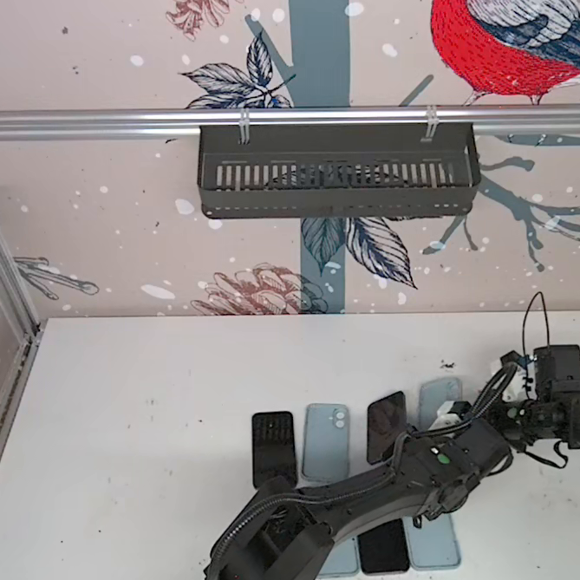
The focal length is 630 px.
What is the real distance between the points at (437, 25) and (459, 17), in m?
0.03
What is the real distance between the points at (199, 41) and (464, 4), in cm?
37.5
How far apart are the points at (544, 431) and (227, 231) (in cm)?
64.9
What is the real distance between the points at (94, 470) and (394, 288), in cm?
65.2
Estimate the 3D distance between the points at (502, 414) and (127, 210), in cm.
72.0
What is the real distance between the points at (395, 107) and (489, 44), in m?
0.15
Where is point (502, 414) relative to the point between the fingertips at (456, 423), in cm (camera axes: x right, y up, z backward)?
4.2, 2.0, 9.9
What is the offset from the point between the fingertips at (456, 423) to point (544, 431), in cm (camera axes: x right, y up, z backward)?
6.6, 0.5, 19.8
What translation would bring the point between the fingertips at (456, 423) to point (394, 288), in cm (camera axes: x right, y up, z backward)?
-6.8, 25.0, -22.0
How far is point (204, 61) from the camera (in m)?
0.93
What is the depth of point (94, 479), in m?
1.02
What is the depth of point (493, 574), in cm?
91.0
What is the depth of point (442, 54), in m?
0.93
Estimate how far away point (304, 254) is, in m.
1.20
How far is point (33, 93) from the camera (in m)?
0.95
